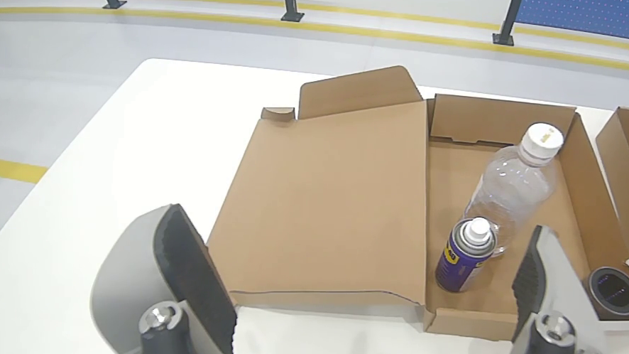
camera-nearest of the blue-labelled spray can and the corrugated cardboard box at (x=344, y=201): the blue-labelled spray can
the bottle at (x=518, y=180) depth: 12.4 in
the blue-labelled spray can_width: 1.5 in
direct distance the bottle at (x=518, y=180)–the corrugated cardboard box at (x=344, y=201): 7.8 in
